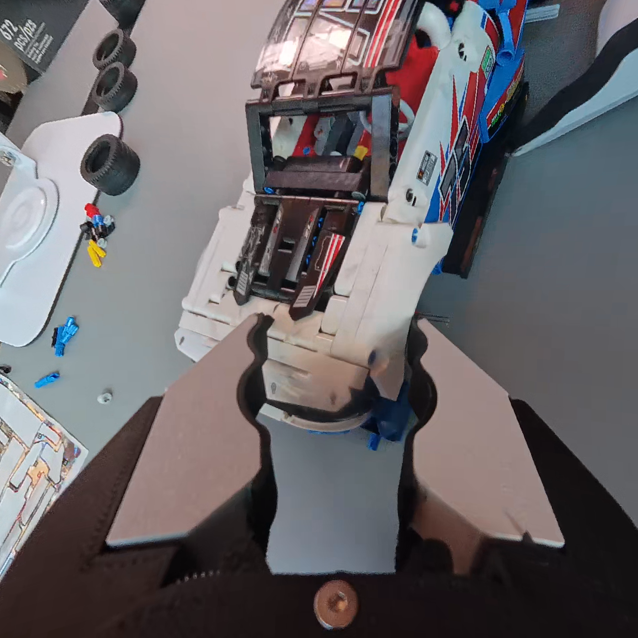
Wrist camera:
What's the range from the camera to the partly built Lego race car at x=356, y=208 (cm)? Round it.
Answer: Approximately 15 cm.
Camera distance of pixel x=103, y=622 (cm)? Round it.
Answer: About 5 cm from the camera.
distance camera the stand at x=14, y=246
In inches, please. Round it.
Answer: Around 14 in.
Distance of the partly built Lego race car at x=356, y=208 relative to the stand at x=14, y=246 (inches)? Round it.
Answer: That's roughly 14 in.
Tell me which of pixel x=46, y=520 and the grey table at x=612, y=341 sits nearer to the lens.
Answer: Pixel x=46, y=520 is closest.
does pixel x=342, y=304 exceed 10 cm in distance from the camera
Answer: Yes.
